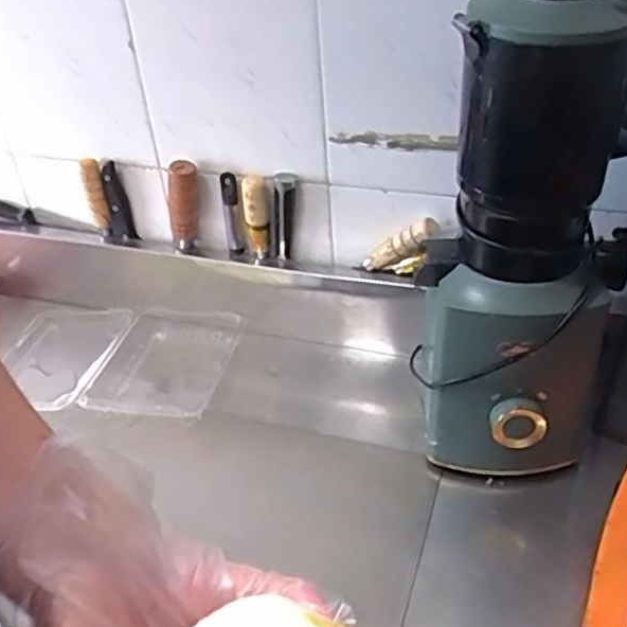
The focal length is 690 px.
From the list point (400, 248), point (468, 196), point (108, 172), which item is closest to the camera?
point (468, 196)

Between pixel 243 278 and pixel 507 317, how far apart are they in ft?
1.18

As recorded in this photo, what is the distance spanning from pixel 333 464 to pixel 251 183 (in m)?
0.31

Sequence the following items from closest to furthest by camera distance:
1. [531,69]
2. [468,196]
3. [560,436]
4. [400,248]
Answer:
[531,69] < [468,196] < [560,436] < [400,248]

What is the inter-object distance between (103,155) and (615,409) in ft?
2.10

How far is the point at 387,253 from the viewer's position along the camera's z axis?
738 millimetres

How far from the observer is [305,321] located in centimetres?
80.2

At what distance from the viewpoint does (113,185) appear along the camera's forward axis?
2.704 feet

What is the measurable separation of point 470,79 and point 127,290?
1.833 ft

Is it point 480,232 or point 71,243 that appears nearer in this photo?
point 480,232

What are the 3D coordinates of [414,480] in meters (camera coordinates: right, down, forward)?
(0.096, 0.158, 0.649)

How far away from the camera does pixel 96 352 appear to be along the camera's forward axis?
2.759 ft

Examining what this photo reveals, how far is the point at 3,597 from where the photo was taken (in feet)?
1.04

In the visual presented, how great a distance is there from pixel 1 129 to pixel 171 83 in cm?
24.6

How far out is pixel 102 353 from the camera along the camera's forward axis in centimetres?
83.4

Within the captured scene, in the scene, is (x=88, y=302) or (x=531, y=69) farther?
(x=88, y=302)

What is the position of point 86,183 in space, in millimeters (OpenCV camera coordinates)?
(-264, -152, 824)

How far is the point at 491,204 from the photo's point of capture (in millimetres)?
500

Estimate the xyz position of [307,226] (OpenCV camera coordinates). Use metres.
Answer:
(-0.006, -0.098, 0.777)

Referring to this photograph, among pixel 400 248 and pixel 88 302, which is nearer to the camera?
pixel 400 248

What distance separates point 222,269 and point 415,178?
0.25 metres

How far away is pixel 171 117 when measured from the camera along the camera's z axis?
0.76 meters

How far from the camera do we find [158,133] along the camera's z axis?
77.8cm
